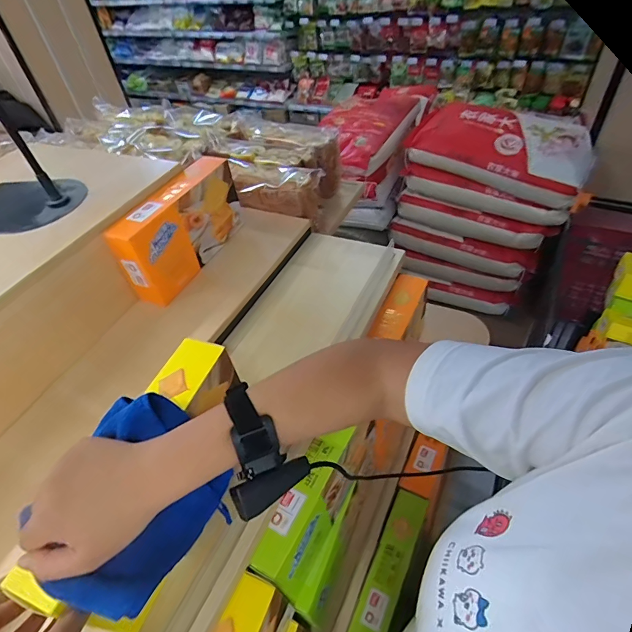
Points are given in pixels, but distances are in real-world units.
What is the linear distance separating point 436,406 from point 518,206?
1.439 m

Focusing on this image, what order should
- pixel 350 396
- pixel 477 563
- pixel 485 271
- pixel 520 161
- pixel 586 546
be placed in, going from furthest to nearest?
pixel 485 271, pixel 520 161, pixel 350 396, pixel 477 563, pixel 586 546

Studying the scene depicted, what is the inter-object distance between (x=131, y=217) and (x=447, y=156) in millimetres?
1236

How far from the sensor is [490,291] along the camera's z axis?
6.079 ft

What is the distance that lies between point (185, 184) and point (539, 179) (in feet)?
4.127

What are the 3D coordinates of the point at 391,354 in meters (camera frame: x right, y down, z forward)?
(0.070, 0.035, 0.369)

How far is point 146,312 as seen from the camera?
665mm

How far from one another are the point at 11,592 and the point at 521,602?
1.165 feet

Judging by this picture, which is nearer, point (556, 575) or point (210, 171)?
point (556, 575)

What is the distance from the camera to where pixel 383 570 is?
663 millimetres

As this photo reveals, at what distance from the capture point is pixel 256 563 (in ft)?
1.460

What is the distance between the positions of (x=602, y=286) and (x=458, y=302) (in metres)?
0.578

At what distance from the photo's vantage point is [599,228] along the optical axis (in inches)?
56.42

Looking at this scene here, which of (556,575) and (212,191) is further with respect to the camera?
(212,191)

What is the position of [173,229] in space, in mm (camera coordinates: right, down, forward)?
(-231, -141, 647)

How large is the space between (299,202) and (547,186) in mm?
1060

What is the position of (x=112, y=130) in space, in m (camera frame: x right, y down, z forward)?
(-0.564, -0.515, 1.109)

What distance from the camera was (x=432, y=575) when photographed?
0.907 feet

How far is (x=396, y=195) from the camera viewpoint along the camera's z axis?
181.5 cm

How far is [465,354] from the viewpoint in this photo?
1.034ft

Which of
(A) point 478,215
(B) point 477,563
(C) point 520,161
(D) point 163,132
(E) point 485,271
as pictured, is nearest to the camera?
(B) point 477,563

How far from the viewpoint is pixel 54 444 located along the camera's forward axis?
498 mm

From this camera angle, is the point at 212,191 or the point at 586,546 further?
the point at 212,191
